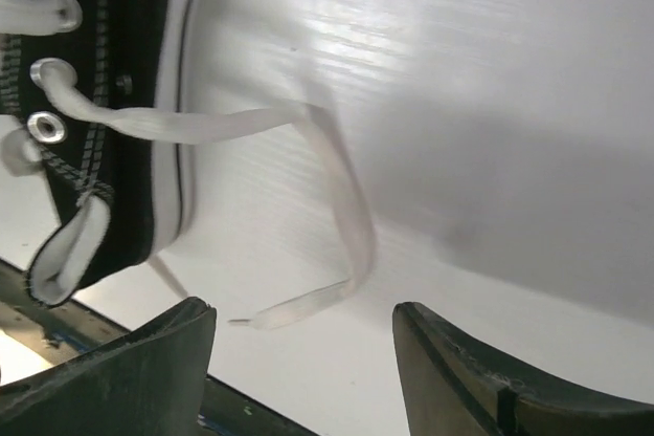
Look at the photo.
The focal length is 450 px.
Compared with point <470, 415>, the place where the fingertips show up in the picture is higher.
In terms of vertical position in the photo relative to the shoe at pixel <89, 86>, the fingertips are further down.
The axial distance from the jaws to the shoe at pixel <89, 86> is 3.6 cm.
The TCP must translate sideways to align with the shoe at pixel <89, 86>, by 6.0 cm to the left.
